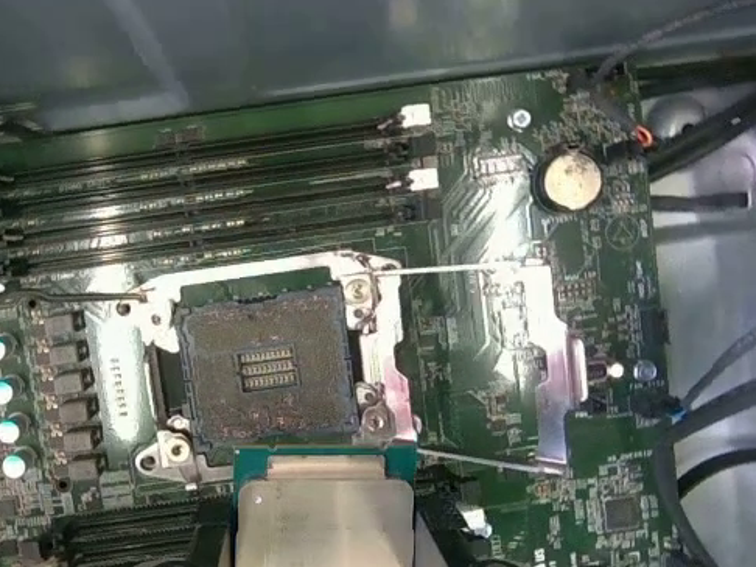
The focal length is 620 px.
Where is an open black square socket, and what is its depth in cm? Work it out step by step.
Position in the image: (268, 374)
Opposite edges: (186, 381), (349, 360)
Apparent size = sqrt((349 - 186)**2 + (381 - 360)**2) = 164 px
True size ~ 5.8 cm
Distance = focal length * true size / apparent size = 620 * 5.8 / 164 = 21.9 cm
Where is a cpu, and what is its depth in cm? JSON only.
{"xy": [319, 539], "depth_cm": 14.4}
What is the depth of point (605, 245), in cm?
22.1
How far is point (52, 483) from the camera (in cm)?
22.3
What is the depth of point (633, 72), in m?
0.218
